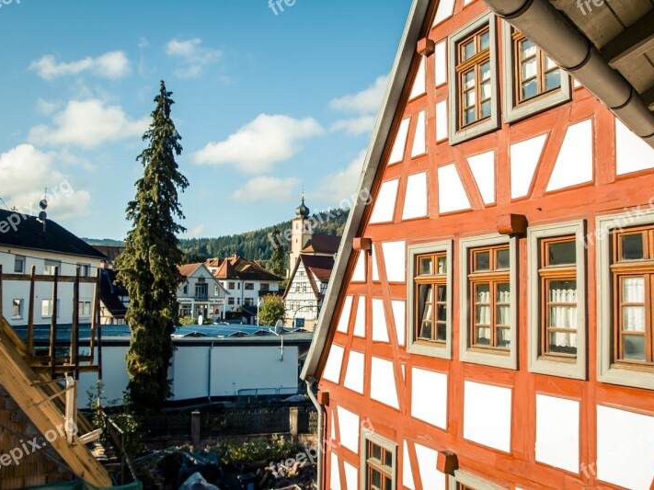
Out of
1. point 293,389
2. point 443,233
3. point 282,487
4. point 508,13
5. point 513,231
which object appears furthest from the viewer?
point 293,389

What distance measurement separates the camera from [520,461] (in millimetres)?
6032

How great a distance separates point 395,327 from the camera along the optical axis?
841 cm

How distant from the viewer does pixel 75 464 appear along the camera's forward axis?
9570mm

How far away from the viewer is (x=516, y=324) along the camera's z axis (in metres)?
6.18

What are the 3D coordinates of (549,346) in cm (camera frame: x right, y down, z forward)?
(243, 111, 591)

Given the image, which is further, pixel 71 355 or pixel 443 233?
pixel 71 355

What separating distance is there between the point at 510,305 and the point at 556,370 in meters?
0.90

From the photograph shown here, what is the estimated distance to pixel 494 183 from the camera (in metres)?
6.70

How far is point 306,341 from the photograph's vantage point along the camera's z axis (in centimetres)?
2898

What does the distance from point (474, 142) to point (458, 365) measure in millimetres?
2901

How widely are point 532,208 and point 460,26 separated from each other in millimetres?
2918

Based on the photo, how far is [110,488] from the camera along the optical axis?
31.4 feet

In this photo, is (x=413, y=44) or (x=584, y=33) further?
(x=413, y=44)

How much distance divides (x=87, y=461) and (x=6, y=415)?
5.28 feet

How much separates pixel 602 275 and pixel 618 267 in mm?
158

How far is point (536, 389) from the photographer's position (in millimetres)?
5915

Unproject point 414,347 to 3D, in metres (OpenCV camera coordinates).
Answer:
(1.26, 1.47, 7.84)

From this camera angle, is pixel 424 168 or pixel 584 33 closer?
pixel 584 33

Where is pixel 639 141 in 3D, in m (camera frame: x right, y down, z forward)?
(2.93, -0.97, 5.04)

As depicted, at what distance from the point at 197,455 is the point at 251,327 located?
15451 millimetres

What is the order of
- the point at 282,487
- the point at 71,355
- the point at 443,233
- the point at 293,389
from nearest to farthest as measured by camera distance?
the point at 443,233 → the point at 71,355 → the point at 282,487 → the point at 293,389

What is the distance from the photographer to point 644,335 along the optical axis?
5.00 metres
